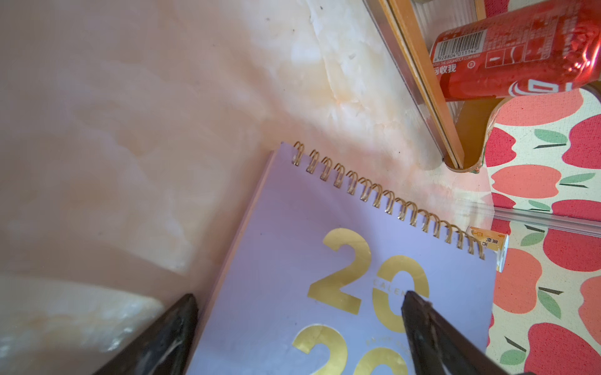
Question: Should you shift left or right to be lined up with the red can near (520, 48)?
Answer: right

Question: Given the gripper's current pointing direction, how far ahead of the fingertips is the red can near (520, 48)? Roughly is fine.
Answer: 12 cm

